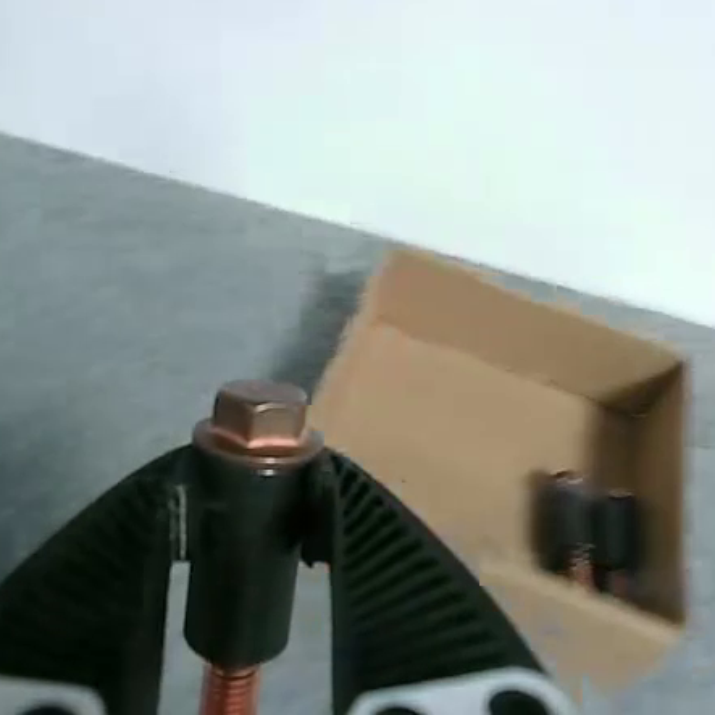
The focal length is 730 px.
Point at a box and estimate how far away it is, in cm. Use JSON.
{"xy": [464, 384], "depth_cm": 38.9}
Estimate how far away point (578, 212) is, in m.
0.43
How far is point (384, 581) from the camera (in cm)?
9.5
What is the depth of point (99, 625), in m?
0.09
